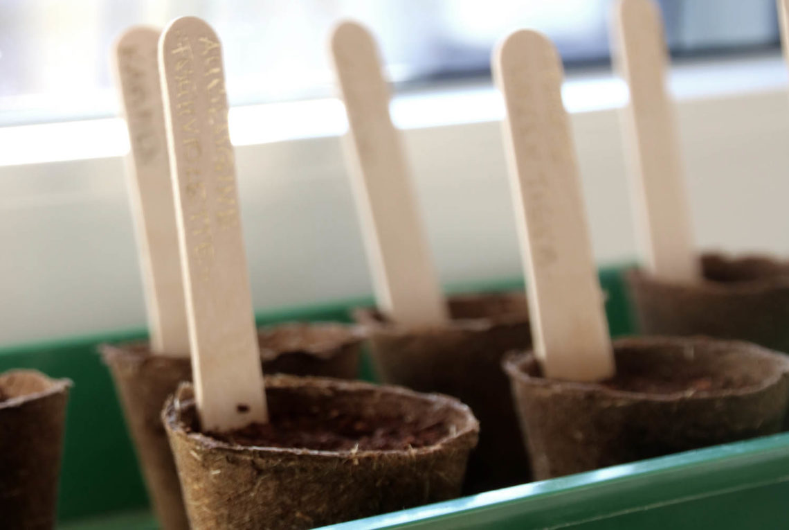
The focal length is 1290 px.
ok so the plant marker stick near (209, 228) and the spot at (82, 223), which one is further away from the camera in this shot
Between the plant marker stick near (209, 228) and the spot at (82, 223), the one lying at greater depth is the spot at (82, 223).
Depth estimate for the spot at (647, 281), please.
The spot at (647, 281) sits 11.9in from the camera.
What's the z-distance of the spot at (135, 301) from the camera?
The camera sees the spot at (135, 301) at a depth of 12.9in.
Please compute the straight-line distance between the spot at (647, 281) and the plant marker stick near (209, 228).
Measured point to point, the spot at (647, 281) and the plant marker stick near (209, 228) are 4.8in apart.
